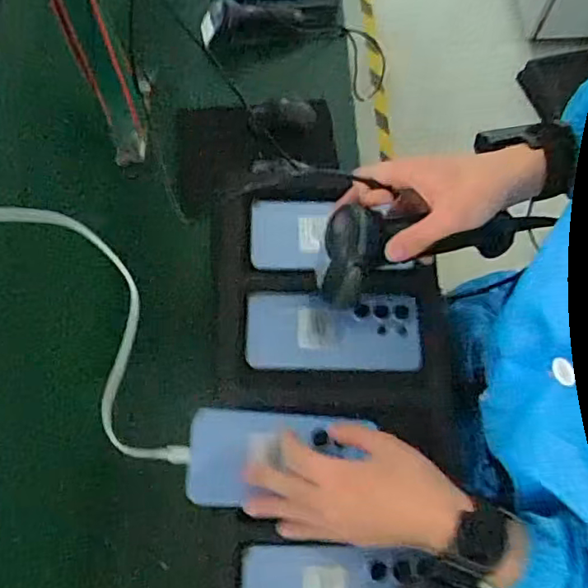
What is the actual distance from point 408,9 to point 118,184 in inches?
51.12

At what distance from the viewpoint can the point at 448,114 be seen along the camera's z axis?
1.67 meters

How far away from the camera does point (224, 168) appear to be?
2.917 ft

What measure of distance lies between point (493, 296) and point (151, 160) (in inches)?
22.52

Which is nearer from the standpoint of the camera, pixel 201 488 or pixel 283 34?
pixel 201 488

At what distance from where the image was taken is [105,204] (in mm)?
841

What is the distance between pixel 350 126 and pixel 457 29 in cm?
88.9

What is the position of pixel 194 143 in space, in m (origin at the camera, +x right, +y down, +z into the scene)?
(-0.160, -0.242, 0.908)

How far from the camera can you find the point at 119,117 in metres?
0.85

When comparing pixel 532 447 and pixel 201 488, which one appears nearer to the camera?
pixel 532 447

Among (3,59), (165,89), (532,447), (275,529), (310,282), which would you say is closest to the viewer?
(532,447)

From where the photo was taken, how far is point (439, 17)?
168.6 cm

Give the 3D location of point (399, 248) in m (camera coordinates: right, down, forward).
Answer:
(0.087, -0.037, 0.461)

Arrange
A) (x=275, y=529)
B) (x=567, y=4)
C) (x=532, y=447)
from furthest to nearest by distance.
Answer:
(x=567, y=4) > (x=275, y=529) > (x=532, y=447)

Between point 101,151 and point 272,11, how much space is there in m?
0.38

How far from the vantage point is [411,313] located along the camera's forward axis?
0.56m

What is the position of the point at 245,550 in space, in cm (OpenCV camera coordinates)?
(-4.1, 22.0, 48.3)

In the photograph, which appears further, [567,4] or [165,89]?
[567,4]

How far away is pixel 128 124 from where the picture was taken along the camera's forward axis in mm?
865

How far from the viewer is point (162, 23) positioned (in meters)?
0.89

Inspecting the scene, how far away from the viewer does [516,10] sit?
1573 millimetres

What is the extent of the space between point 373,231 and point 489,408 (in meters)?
0.17

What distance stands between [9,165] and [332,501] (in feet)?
2.06
